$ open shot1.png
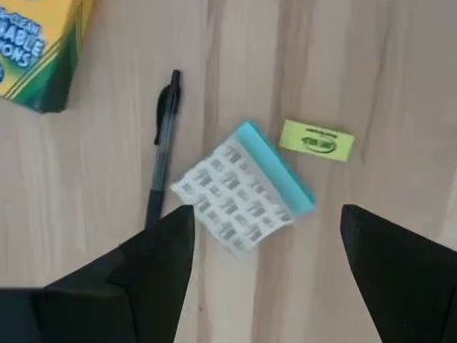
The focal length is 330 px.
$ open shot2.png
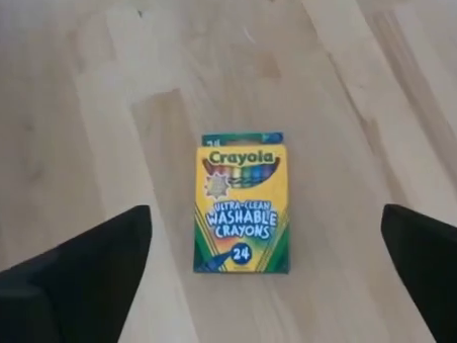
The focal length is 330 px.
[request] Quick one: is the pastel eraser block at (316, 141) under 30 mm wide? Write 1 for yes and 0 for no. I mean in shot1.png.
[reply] 1
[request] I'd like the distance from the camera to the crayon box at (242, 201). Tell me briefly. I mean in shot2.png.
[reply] Roughly 249 mm from the viewpoint.
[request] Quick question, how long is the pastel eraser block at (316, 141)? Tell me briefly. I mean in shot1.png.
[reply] 50 mm or so.
